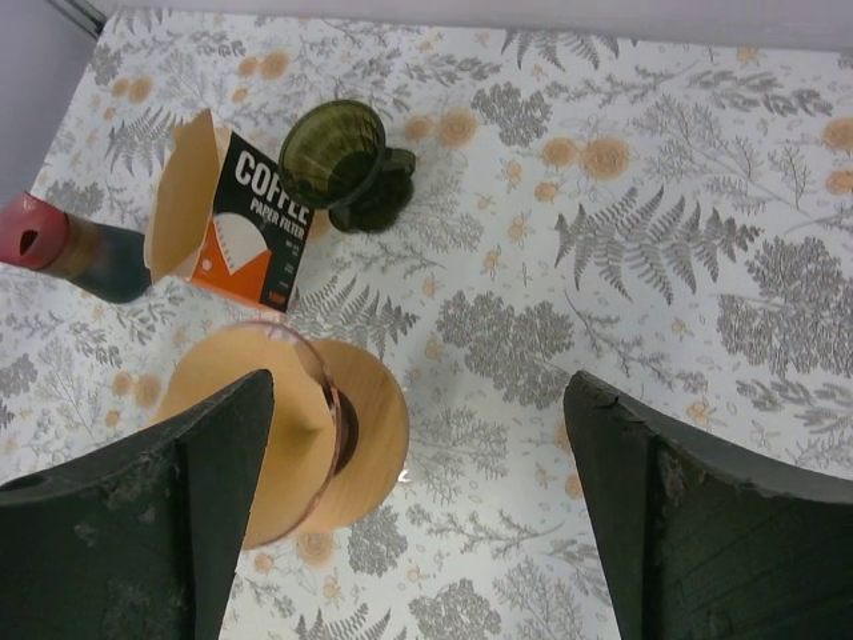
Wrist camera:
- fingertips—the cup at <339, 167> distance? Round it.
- 0.41 m
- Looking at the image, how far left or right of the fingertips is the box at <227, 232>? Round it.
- 0.16 m to the left
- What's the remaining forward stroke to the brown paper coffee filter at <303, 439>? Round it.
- 0.07 m
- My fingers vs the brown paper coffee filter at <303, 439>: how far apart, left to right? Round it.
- 0.07 m to the left
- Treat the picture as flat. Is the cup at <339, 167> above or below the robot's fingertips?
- above
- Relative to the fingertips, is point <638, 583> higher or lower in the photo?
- lower
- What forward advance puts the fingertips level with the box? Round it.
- 0.27 m
